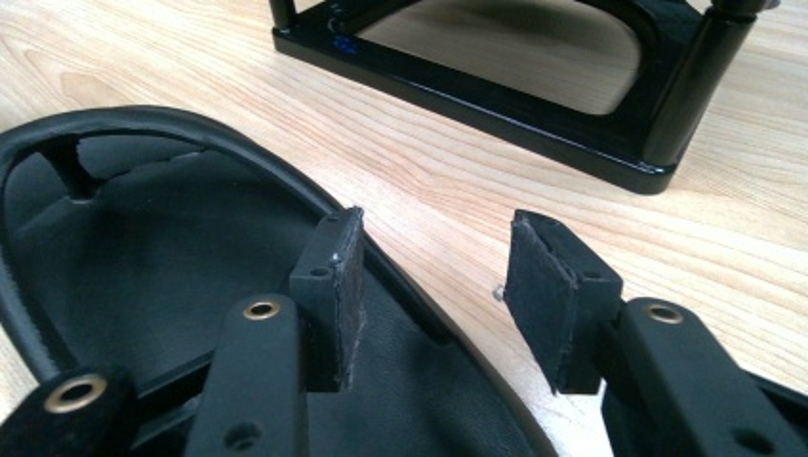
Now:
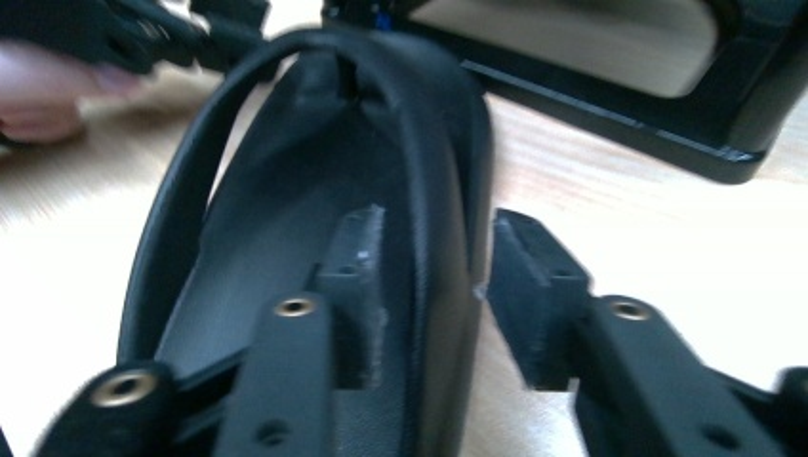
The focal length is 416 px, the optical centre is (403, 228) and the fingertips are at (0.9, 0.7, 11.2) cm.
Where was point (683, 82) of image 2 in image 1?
[609, 101]
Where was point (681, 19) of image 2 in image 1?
[610, 42]
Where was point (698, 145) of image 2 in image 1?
[619, 159]
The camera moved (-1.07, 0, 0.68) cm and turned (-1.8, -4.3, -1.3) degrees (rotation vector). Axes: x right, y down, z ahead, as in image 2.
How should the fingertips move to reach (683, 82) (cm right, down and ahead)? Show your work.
In image 1: (609, 101)
Lens distortion: small
Without the rotation = (609, 101) rotated by (1.8, 4.3, 1.3) degrees = (655, 86)
Parallax in x = 655 - 683 = -28 px
Pixels from centre = 655 - 403 = 252 px
Depth = (focal length × move right - pixels from centre × move ahead) / parallax = (416 × (-1.07) - 252 × 0.68) / (-28) = (-445.12 - 171.36) / (-28) = -616.48 / (-28) = 22.0 cm
Right of the camera ≈ 15.0 cm
Down from the camera ≈ -7.8 cm
Offset = (right, down, depth) - fingertips = (15.0, -7.8, 22.0) - (0.9, 0.7, 11.2) = (14.1, -8.5, 10.8) cm
Would the fingertips close on that exact spot? no
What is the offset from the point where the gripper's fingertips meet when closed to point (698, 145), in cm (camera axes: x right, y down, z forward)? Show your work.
In image 1: (619, 159)
Lens distortion: small
Without the rotation = (619, 159) rotated by (1.8, 4.3, 1.3) degrees = (663, 148)
Parallax in x = 663 - 698 = -35 px
Pixels from centre = 663 - 403 = 260 px
Depth = (focal length × move right - pixels from centre × move ahead) / parallax = (416 × (-1.07) - 260 × 0.68) / (-35) = (-445.12 - 176.8) / (-35) = -621.92 / (-35) = 17.8 cm
Right of the camera ≈ 12.8 cm
Down from the camera ≈ -3.6 cm
Offset = (right, down, depth) - fingertips = (12.8, -3.6, 17.8) - (0.9, 0.7, 11.2) = (11.9, -4.3, 6.6) cm
Would the fingertips close on that exact spot? no
